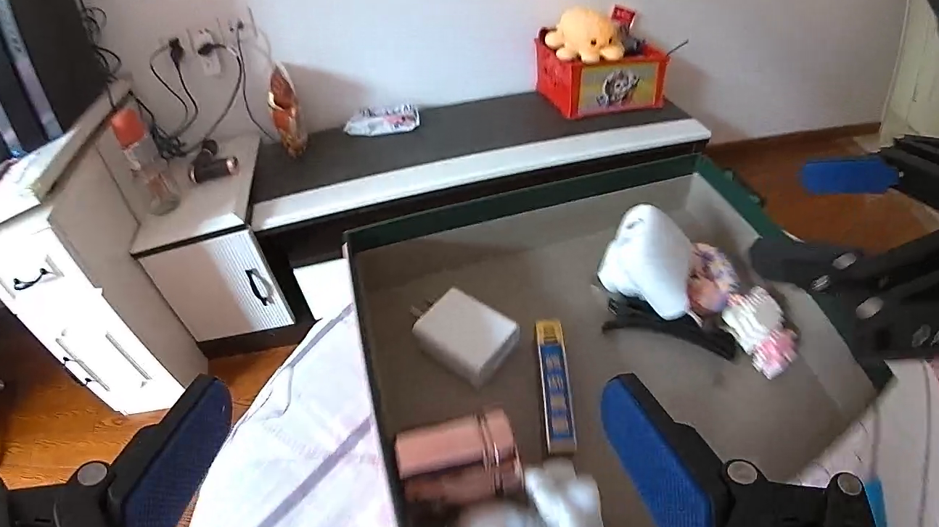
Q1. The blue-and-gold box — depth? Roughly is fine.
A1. 22 cm

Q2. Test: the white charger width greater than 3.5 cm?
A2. yes

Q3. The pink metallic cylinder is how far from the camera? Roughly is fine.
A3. 18 cm

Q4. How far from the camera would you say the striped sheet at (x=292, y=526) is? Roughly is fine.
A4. 20 cm

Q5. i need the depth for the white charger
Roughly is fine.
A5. 25 cm

